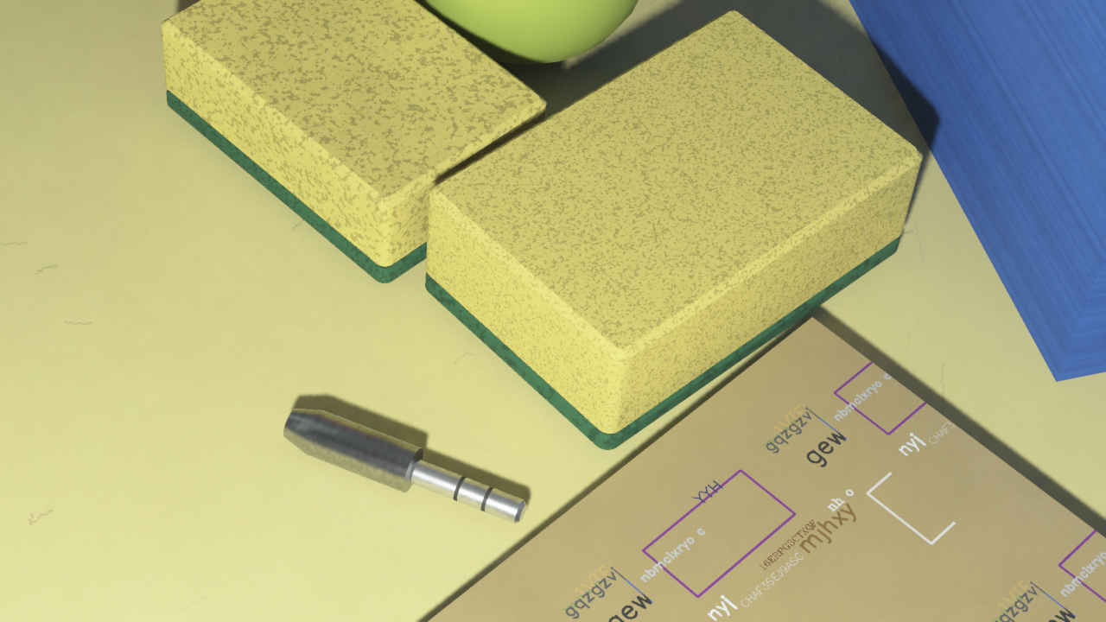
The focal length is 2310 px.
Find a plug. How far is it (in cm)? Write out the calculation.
Position in the image: (390, 461)
Endpoints: (286, 421), (523, 513)
Size in pixels = √((523 - 286)² + (513 - 421)²) = 254 px
Actual size ≈ 6.5 cm
Distance = focal length · actual size / size in pixels = 2310 · 6.5 / 254 = 59.1 cm
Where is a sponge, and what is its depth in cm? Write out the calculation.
Position in the image: (667, 225)
Endpoints: (485, 344), (844, 93)
Size in pixels = √((844 - 485)² + (344 - 93)²) = 438 px
Actual size ≈ 12.0 cm
Distance = focal length · actual size / size in pixels = 2310 · 12.0 / 438 = 63.3 cm
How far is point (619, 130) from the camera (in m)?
0.613
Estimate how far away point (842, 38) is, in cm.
70.1
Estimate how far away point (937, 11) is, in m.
0.651
